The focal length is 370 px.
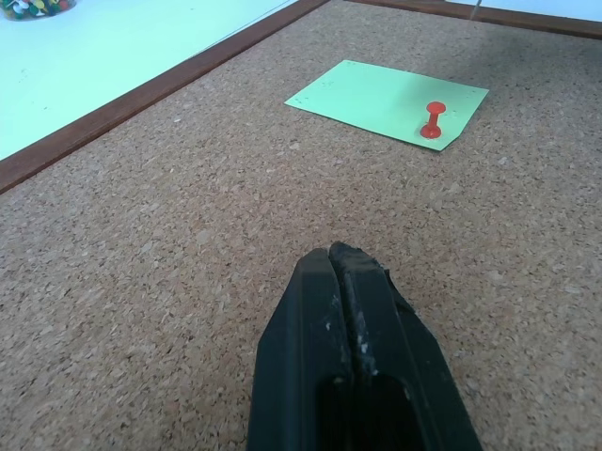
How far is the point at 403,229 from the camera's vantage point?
11.7 centimetres

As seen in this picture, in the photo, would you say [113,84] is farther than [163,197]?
Yes

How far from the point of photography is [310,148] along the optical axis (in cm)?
14.7

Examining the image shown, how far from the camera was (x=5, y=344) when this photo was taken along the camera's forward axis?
0.099 meters

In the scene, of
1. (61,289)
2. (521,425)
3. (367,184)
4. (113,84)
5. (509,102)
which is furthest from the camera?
(113,84)

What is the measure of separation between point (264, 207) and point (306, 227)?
0.057 ft

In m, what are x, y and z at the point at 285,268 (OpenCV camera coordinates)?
(-0.005, 0.012, 0.110)

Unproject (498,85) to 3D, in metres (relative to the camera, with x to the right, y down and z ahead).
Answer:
(0.093, -0.068, 0.172)

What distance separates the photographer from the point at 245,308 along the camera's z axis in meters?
0.102

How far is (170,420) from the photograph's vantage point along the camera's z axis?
3.31 inches

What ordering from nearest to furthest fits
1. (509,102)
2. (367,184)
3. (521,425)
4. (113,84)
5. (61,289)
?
(521,425), (61,289), (367,184), (509,102), (113,84)

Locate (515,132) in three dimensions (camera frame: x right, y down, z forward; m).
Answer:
(0.087, -0.040, 0.147)

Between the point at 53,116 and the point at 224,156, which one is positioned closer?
the point at 224,156

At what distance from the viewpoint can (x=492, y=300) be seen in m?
0.099

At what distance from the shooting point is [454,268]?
10.6 cm

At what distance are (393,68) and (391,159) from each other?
7.6cm

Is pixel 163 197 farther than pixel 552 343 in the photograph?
Yes

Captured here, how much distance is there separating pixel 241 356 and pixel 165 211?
0.061m

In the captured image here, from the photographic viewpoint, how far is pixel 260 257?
11.3 centimetres

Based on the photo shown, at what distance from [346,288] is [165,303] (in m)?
0.057

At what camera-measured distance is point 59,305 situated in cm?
10.6

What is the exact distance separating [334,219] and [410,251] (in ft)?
0.086

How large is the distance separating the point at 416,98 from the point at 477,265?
0.094 meters
